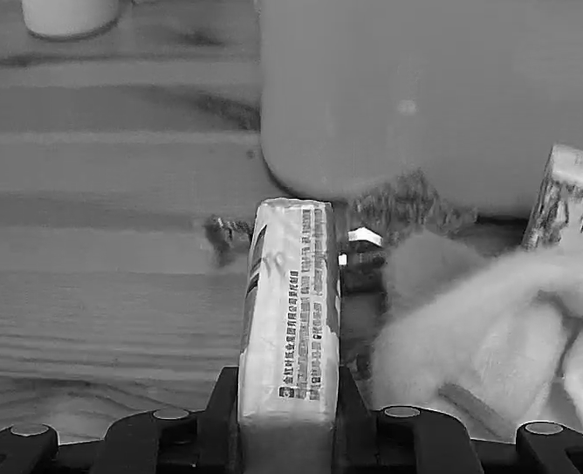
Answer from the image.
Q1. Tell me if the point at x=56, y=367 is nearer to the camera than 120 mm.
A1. no

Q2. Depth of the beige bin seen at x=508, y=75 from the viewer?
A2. 214 mm

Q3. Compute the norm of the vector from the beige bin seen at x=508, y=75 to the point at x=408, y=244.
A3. 72 mm

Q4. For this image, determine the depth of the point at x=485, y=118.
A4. 229 mm

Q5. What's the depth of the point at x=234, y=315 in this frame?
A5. 229 mm

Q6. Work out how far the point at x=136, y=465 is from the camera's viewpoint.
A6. 84 mm

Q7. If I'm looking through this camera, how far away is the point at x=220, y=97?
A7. 342 mm

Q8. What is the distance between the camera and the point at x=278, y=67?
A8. 235 mm

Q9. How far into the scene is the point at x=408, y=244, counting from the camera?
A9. 200 mm

